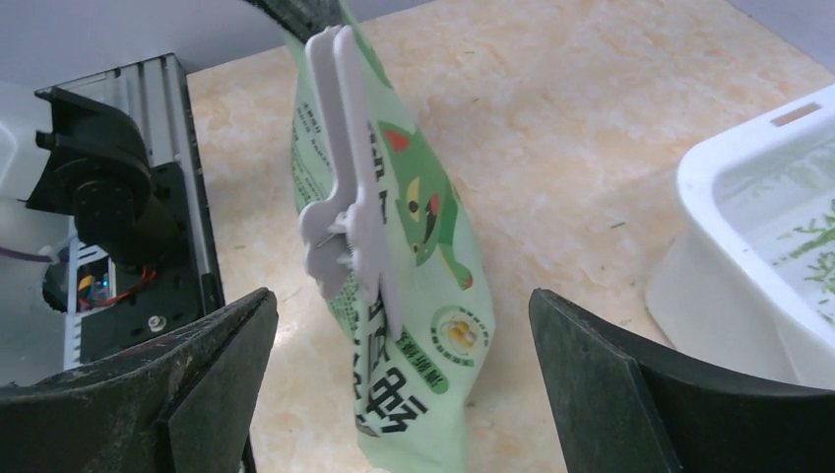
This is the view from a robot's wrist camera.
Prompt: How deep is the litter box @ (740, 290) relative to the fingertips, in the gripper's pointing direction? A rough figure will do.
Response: Roughly 5 cm.

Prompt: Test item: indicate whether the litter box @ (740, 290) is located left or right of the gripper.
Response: Right.

